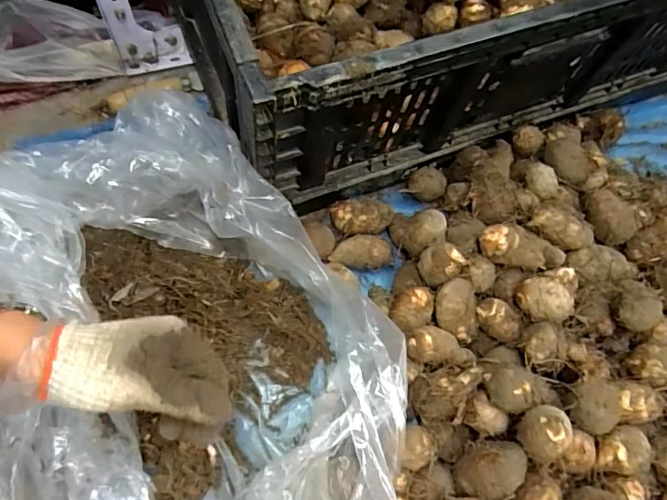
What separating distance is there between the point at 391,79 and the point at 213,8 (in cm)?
13.9

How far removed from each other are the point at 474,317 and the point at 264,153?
23.7cm

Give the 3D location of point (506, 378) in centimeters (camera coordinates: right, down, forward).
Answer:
(13.3, 9.9, 37.6)

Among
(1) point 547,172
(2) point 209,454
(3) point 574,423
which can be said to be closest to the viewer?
(3) point 574,423

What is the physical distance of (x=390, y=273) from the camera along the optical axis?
520 mm

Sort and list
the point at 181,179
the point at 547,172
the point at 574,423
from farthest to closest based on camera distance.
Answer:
the point at 547,172
the point at 181,179
the point at 574,423

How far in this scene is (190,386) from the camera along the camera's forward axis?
333 mm

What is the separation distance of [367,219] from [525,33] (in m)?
0.221

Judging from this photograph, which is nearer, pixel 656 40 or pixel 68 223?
pixel 68 223

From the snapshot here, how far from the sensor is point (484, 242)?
0.451m

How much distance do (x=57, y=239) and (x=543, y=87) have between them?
1.728ft

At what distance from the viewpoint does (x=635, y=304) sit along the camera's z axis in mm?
405

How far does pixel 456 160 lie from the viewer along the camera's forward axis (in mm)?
555

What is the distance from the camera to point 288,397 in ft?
1.488

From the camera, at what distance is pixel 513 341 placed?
43.4 centimetres

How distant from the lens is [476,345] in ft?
1.489

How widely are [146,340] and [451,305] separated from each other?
0.856ft

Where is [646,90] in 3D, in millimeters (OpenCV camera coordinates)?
(409, -208, 636)

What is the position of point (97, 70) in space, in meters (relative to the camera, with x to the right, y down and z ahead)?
(-0.298, -0.226, 0.618)

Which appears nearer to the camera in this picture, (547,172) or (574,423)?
(574,423)

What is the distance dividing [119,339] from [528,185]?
42.4 cm

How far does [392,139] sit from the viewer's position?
49.9 centimetres

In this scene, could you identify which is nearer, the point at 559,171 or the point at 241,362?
the point at 241,362
